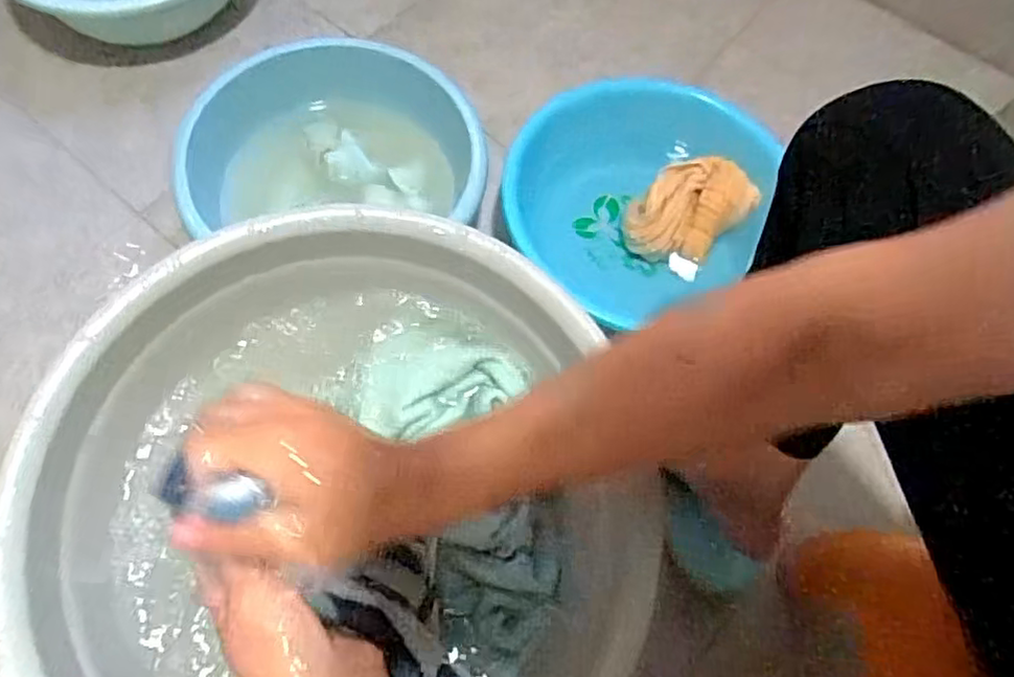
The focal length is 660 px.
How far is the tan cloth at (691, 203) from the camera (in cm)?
77.6
